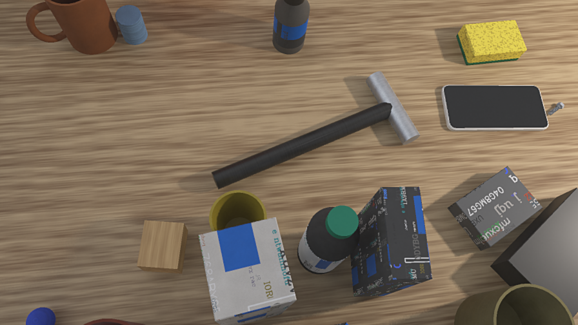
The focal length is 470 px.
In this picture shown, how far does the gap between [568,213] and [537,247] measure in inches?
2.62

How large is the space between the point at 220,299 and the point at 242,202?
0.651 feet

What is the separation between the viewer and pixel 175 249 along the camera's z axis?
55.3cm

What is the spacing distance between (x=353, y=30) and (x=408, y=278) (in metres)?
0.434

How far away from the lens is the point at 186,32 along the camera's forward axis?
710 mm

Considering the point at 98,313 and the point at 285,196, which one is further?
the point at 285,196

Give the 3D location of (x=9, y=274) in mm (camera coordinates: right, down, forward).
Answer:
(-337, 135, 568)

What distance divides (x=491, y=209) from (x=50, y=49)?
653mm

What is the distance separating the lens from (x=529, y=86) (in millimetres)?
713

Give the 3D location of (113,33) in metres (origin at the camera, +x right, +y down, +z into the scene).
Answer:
(-0.254, -0.187, 0.681)

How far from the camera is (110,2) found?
0.718 meters

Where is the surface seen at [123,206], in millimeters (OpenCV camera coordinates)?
(-214, 56, 608)

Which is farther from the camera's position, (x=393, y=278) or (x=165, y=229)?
(x=165, y=229)

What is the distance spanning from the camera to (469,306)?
562mm

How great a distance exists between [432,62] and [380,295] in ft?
1.196

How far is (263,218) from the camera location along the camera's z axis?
1.768 feet

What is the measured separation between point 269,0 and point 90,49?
10.98 inches

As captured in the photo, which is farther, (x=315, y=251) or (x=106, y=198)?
(x=106, y=198)

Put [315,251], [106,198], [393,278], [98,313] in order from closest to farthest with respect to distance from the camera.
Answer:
1. [393,278]
2. [315,251]
3. [98,313]
4. [106,198]

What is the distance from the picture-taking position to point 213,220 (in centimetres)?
53.6

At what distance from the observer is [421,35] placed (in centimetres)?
74.2

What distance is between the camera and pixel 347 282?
59.5 cm

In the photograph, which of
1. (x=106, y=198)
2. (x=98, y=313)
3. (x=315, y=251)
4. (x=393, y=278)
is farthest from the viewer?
(x=106, y=198)
